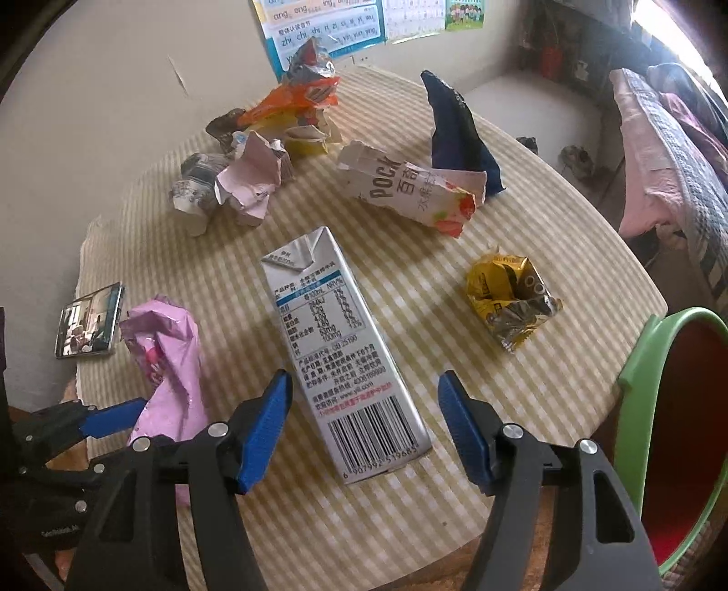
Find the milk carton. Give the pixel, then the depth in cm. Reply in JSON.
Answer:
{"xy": [341, 350], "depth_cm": 11.4}

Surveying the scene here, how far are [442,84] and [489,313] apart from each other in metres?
0.187

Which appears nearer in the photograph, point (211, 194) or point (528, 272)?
point (528, 272)

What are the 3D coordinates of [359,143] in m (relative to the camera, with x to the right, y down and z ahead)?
(-0.004, -0.113, 0.170)

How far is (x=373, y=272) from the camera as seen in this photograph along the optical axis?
18.2cm

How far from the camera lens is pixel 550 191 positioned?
19.6cm

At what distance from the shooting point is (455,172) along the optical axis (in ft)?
0.554

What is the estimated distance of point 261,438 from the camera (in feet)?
0.261

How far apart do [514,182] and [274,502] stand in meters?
0.300

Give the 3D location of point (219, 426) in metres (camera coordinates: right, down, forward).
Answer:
(-0.046, 0.038, 0.074)

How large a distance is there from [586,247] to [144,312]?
0.329 m

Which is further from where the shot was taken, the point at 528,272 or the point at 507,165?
the point at 507,165

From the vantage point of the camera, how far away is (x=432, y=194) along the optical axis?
162 millimetres

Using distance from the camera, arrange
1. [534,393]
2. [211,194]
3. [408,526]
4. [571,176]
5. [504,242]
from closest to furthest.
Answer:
[408,526] → [534,393] → [504,242] → [211,194] → [571,176]

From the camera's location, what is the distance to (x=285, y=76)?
179 millimetres

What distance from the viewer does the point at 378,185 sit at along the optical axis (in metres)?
0.172

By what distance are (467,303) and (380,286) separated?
0.056 meters

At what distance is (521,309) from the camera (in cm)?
13.7
